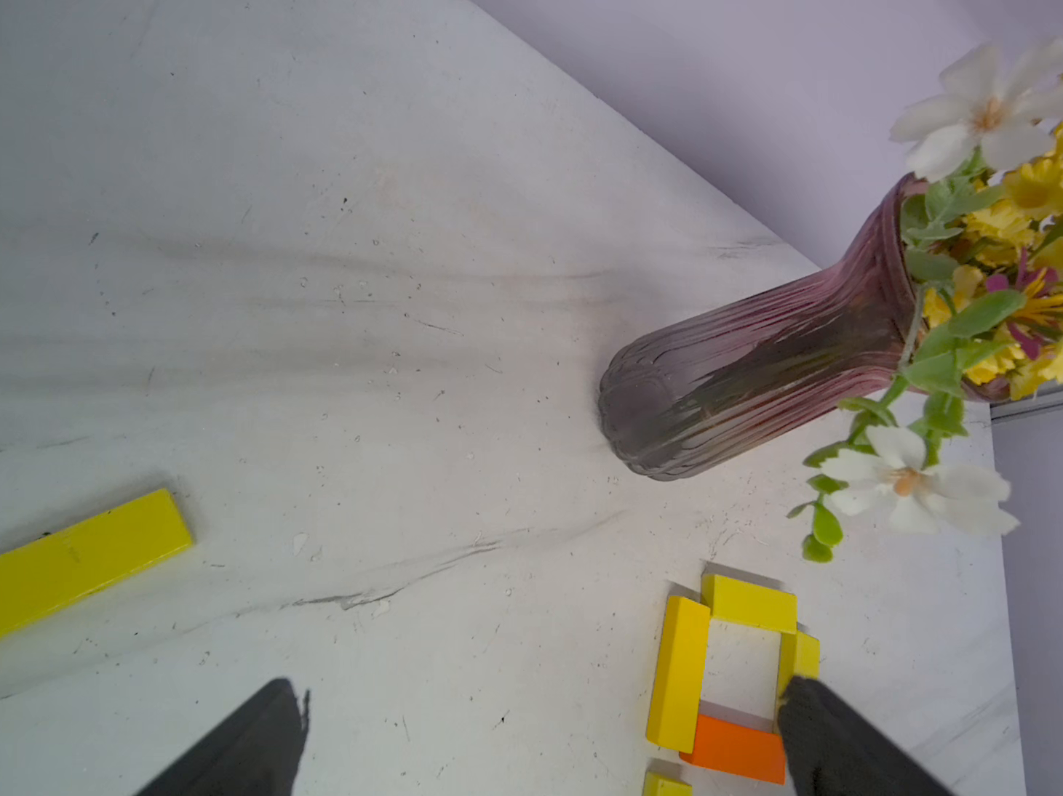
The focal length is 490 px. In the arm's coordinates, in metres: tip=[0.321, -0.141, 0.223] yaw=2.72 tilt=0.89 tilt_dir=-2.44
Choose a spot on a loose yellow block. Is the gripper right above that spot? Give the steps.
Loose yellow block: at (43, 576)
Spot straight below the gripper: (372, 637)
Offset right in the picture ≈ -0.139 m
Offset up in the picture ≈ 0.027 m
Picture right, in the arm's axes = (cos(yaw), sin(yaw)) = (cos(2.72), sin(2.72)) = (-0.912, 0.409)
Picture up, in the arm's axes = (-sin(yaw), cos(yaw)) = (-0.409, -0.912)
Move = offset right * picture right + offset up * picture up = -0.139 * (-0.912, 0.409) + 0.027 * (-0.409, -0.912) = (0.116, -0.081) m
Target = tip + move = (0.321, -0.141) + (0.116, -0.081) = (0.437, -0.222) m
Distance to move = sqrt(0.116^2 + (-0.081)^2) = 0.141 m
Lined up (within 0.02 m)? 0.141 >= 0.02, so no
